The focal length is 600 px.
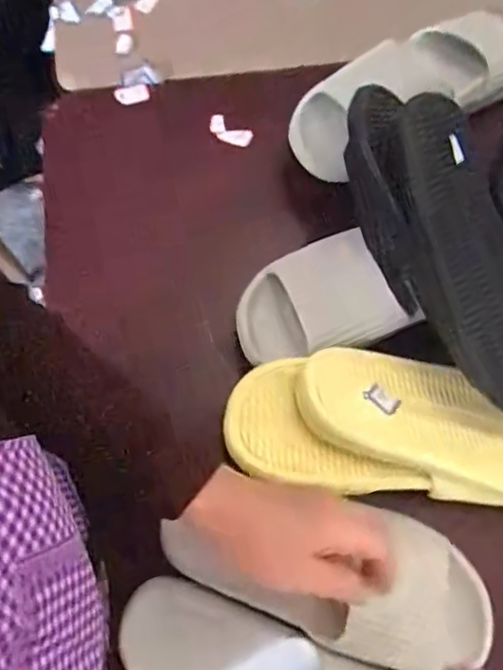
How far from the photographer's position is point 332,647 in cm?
47.4

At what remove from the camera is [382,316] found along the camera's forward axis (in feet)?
1.680

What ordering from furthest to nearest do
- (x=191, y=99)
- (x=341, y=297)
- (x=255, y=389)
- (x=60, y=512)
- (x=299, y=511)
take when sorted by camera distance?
(x=191, y=99)
(x=341, y=297)
(x=255, y=389)
(x=299, y=511)
(x=60, y=512)

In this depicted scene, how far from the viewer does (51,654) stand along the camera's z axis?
282 mm

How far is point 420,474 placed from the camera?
1.640 ft

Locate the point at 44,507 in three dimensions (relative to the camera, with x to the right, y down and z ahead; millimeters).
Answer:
(-97, 80, 283)

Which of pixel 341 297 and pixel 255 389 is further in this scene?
pixel 341 297

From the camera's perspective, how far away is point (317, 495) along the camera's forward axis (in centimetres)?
38.9

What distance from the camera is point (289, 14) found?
75.4 cm

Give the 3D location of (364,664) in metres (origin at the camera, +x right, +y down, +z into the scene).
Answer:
(0.084, 0.247, 0.479)

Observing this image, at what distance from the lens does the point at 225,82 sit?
649mm

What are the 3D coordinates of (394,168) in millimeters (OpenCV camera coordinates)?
(125, -146, 515)

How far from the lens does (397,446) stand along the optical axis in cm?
48.1

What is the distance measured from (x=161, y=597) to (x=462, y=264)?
1.274ft

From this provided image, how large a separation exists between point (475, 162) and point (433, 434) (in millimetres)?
228

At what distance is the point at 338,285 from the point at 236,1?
436 millimetres

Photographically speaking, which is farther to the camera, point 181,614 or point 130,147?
point 130,147

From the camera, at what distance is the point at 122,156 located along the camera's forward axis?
75.6 cm

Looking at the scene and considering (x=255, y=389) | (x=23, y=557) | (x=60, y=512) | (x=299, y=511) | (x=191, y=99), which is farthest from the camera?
(x=191, y=99)

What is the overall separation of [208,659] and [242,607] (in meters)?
0.047

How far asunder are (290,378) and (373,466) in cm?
9.5

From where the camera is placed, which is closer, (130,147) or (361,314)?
(361,314)

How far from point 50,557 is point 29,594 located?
0.021 meters
